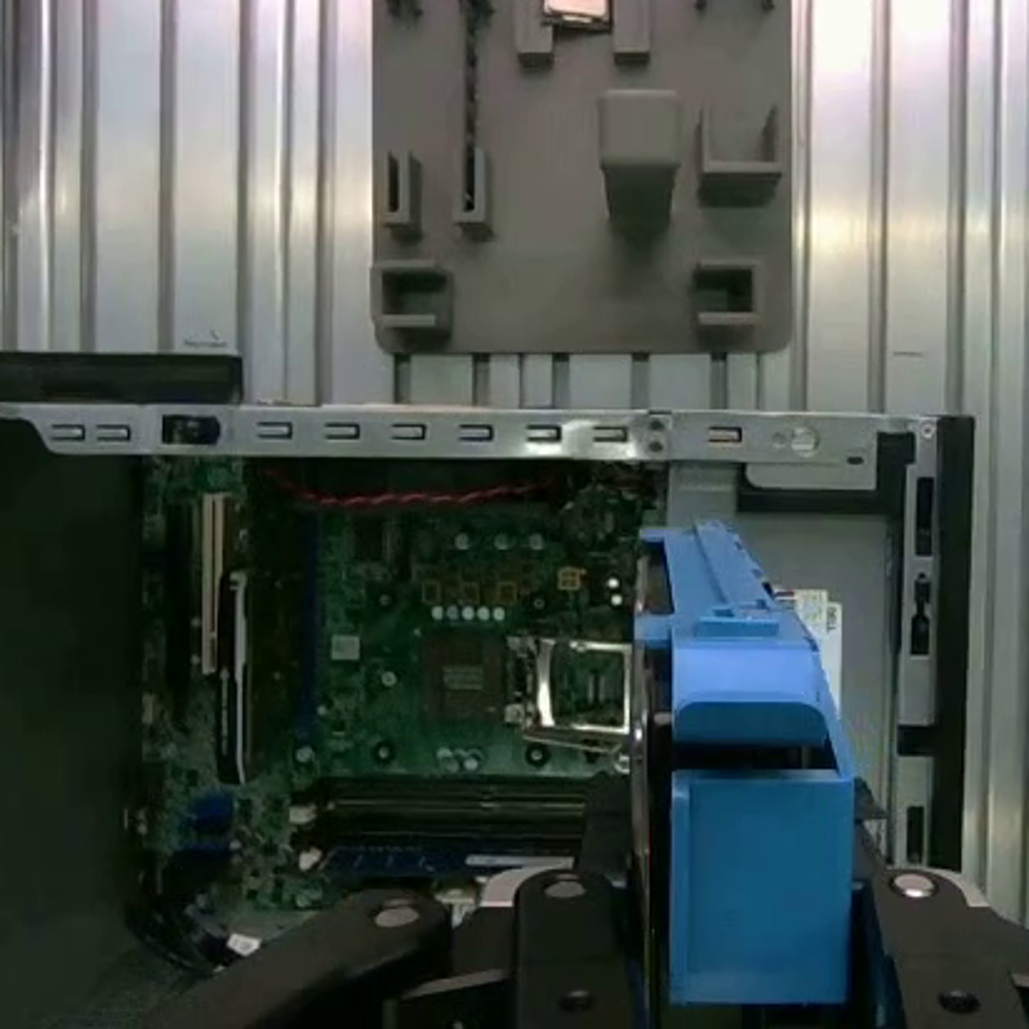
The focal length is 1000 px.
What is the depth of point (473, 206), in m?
0.47
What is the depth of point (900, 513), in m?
0.34
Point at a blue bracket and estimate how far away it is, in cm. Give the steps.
Pixel: (765, 772)
Opposite edges: (674, 771), (851, 755)
Span in pixels = sqrt((851 - 674)**2 + (771 - 755)**2) = 178 px
True span ~ 2.0 cm
Depth = focal length * true span / span in pixels = 1000 * 2.0 / 178 = 11.2 cm
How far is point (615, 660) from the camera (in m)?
0.48
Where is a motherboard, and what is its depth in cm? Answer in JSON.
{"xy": [388, 665], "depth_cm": 48.4}
